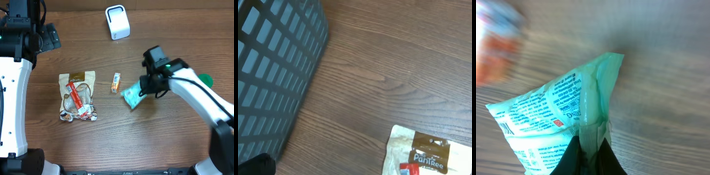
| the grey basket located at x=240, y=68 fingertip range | 182 mm |
